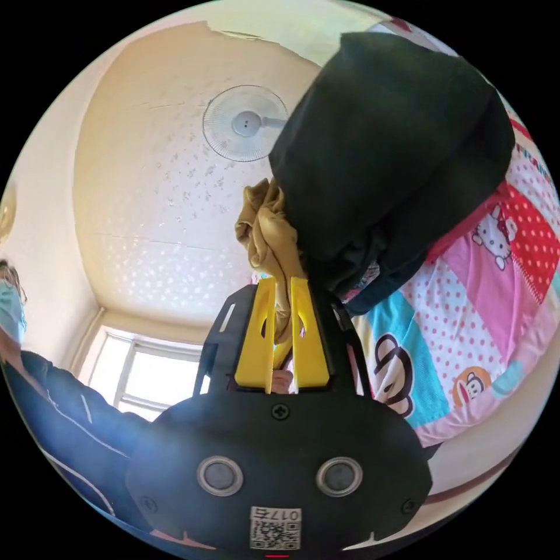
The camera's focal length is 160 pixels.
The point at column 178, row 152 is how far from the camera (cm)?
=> The depth of the point at column 178, row 152 is 79.3 cm.
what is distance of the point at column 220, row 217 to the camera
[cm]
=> The estimated depth of the point at column 220, row 217 from the camera is 139.7 cm.
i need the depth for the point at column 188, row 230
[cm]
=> The camera sees the point at column 188, row 230 at a depth of 141.4 cm.
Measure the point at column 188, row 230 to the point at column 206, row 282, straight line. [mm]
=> The estimated distance from the point at column 206, row 282 to the point at column 188, row 230 is 676 mm.
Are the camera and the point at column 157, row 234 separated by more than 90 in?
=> no
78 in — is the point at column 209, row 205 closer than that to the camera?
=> yes
